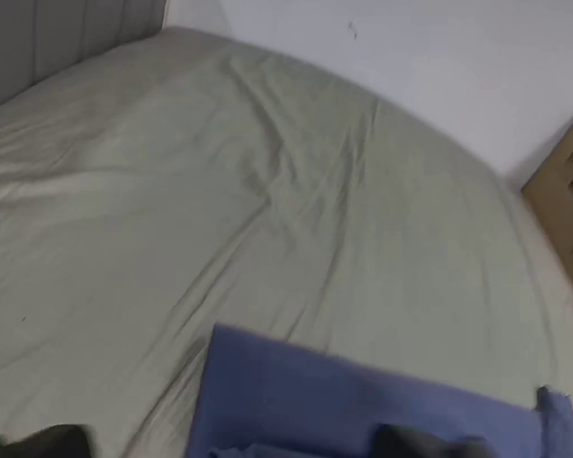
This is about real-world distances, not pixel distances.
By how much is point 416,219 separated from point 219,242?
0.331m

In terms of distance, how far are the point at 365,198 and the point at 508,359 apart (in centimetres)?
30.5

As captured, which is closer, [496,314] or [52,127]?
[52,127]

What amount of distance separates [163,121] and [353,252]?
0.964ft

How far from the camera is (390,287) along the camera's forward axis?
1.122ft

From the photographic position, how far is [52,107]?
1.143 feet

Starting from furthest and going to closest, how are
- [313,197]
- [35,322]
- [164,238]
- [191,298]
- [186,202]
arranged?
[313,197], [186,202], [164,238], [191,298], [35,322]

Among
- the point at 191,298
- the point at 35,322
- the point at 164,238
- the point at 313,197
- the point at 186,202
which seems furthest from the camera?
the point at 313,197

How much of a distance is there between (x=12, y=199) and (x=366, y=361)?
13.93 inches

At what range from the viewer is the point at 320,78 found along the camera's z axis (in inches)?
35.73

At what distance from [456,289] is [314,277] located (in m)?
0.233

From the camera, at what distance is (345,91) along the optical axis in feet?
2.950

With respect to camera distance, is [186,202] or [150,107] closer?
[186,202]

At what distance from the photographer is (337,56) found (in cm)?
101.4

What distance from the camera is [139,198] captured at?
283 mm

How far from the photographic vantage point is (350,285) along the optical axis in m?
0.316

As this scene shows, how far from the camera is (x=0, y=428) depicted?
0.349 ft

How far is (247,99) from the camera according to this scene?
55.5cm

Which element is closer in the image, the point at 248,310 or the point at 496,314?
the point at 248,310

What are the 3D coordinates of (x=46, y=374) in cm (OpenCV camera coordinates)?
(-14.6, 8.5, 14.5)

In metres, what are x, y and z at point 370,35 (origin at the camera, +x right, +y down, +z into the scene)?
(0.299, -0.650, 0.958)

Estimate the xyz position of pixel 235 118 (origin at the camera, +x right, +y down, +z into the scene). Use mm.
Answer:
(-73, -172, 478)

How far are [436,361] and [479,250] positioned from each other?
32.2 cm
